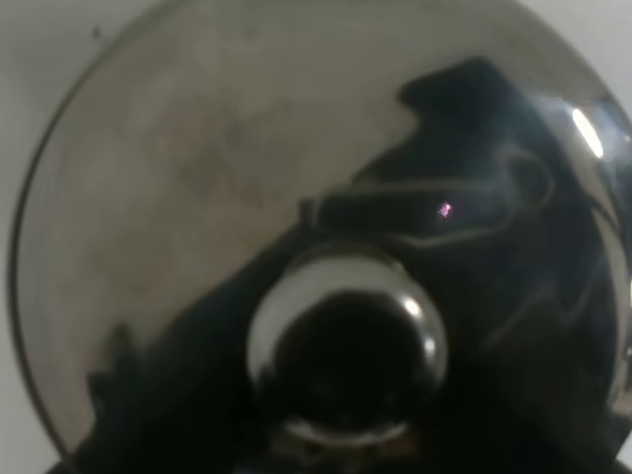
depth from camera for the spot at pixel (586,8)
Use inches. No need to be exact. 7 in
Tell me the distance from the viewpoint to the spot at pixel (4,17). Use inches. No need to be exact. 7 in
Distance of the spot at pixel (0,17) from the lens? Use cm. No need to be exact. 18 cm
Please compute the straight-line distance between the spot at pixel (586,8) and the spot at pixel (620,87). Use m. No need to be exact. 0.02 m
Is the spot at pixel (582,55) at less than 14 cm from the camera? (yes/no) No
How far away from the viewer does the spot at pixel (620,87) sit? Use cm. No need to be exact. 18 cm
